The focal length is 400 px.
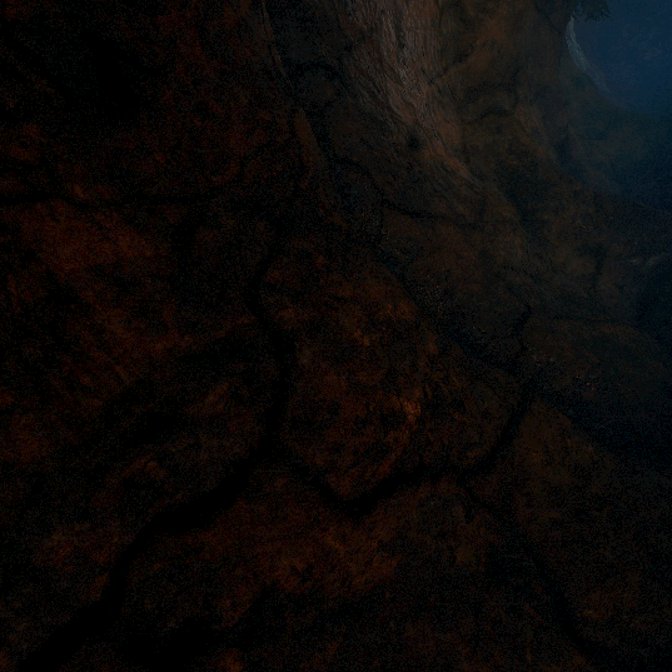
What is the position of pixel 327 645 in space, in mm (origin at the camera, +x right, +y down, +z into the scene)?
(-36, 1365, 1867)

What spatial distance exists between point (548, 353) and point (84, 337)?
3.46 meters

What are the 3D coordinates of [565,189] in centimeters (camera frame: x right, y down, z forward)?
(314, -202, 533)

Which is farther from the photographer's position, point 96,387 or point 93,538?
point 96,387

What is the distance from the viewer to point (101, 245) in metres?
1.77

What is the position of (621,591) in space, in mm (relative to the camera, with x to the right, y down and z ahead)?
(1552, 1377, 2243)

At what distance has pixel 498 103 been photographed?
5.34 m

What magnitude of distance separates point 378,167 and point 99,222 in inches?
94.9

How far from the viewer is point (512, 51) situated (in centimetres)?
554

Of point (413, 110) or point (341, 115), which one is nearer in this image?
point (341, 115)

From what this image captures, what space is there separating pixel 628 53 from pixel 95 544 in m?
25.7

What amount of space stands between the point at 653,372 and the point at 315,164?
3374 millimetres

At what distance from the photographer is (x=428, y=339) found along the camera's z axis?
292 cm

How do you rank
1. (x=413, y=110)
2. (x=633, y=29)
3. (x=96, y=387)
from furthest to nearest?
(x=633, y=29)
(x=413, y=110)
(x=96, y=387)

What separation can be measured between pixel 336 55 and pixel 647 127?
34.2 ft

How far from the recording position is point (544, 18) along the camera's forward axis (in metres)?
6.68

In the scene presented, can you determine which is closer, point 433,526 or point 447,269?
point 433,526

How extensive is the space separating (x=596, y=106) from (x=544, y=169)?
707 cm

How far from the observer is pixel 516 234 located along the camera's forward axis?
422 cm

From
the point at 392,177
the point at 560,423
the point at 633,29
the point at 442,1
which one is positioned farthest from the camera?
the point at 633,29

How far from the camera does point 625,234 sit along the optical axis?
17.1 ft

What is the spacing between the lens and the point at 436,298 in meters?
3.66

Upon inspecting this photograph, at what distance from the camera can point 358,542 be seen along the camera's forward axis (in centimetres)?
202
